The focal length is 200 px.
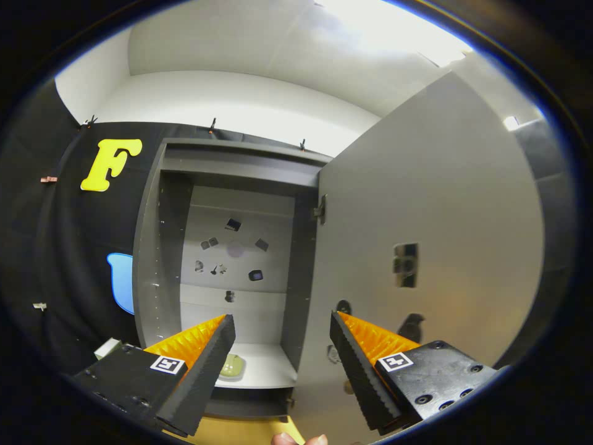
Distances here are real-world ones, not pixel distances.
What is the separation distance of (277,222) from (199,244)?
268mm

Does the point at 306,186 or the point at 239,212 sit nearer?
the point at 306,186

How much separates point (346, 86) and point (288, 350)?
1.969m

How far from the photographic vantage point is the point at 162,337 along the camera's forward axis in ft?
1.086

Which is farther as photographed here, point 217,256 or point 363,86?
point 363,86

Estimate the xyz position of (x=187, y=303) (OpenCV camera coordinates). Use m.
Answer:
(-0.340, 0.290, 0.523)

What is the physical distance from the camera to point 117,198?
55.5 cm

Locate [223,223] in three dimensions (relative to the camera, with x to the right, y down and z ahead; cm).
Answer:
(-23.4, 0.2, 62.1)

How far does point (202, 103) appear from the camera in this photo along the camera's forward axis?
0.878 m

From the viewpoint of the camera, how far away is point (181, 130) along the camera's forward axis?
723mm

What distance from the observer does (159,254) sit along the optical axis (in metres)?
0.377

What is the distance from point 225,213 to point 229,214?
1.2cm

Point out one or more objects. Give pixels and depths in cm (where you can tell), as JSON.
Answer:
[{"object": "swung-out door", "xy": [439, 234]}, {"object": "open cabinet", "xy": [229, 260], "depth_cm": 60.2}, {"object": "bottom shelf", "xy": [270, 371], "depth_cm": 39.5}]

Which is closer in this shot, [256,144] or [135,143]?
[256,144]

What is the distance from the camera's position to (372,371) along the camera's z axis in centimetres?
6.3

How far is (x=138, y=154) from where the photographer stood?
0.620m

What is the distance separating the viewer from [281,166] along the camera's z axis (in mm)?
436

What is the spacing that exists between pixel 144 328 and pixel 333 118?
154.2 cm
